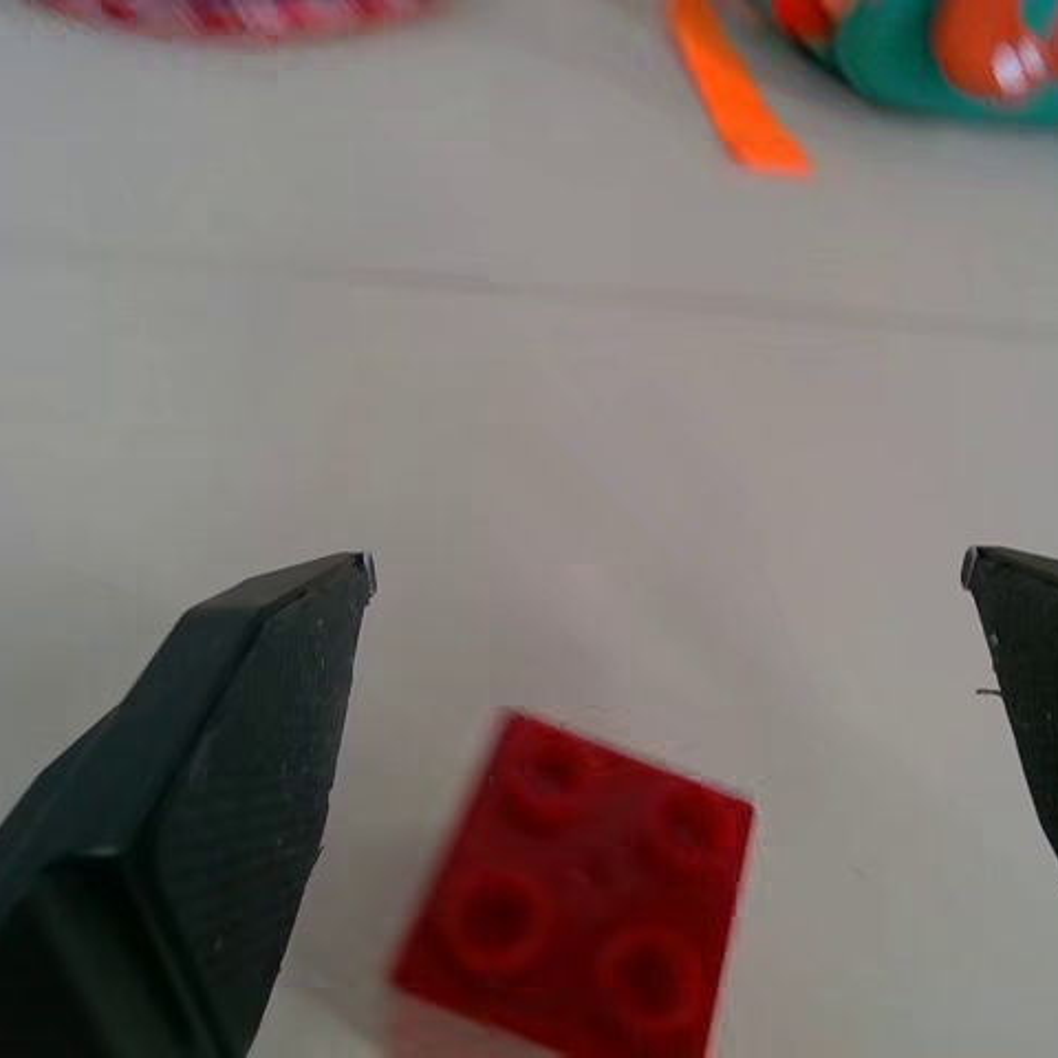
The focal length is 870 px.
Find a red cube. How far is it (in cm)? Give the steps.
Location: (576, 918)
Opposite edges: (432, 879), (730, 940)
Apparent size = sqrt((730 - 432)**2 + (940 - 879)**2) = 304 px
True size ~ 3.5 cm
Distance = focal length * true size / apparent size = 870 * 3.5 / 304 = 10.0 cm
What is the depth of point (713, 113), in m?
0.324
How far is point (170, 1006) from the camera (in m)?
0.060
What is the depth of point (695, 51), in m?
0.360
